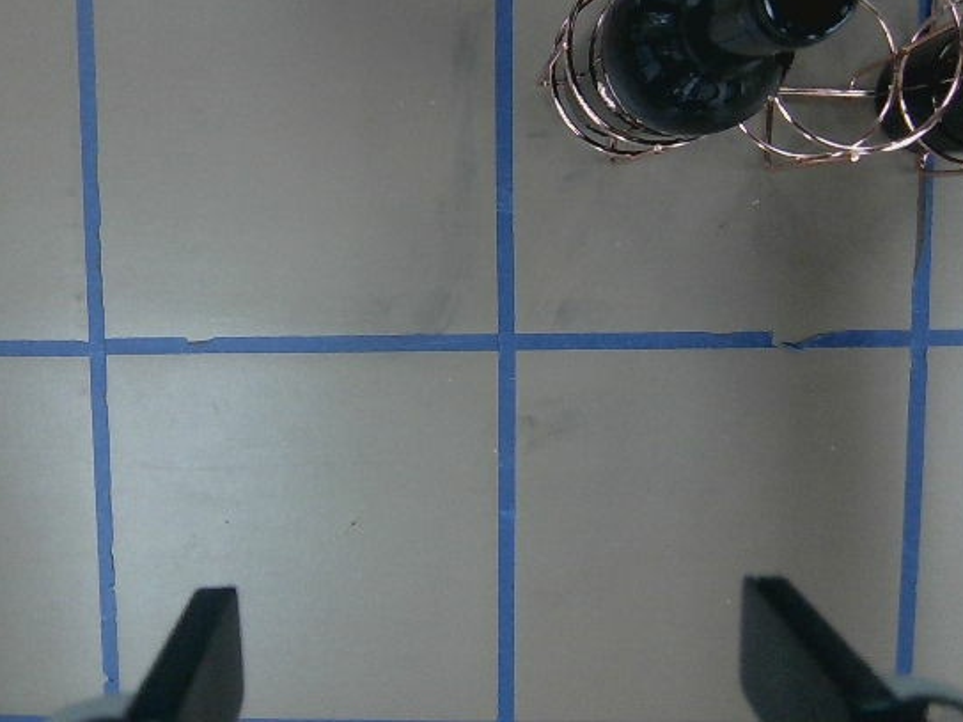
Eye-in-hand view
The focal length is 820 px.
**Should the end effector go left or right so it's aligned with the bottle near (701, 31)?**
right

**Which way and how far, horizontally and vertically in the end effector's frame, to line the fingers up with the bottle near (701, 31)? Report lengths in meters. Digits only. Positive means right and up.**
[0.079, 0.136]

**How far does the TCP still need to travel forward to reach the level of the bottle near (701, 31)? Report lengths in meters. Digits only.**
0.124

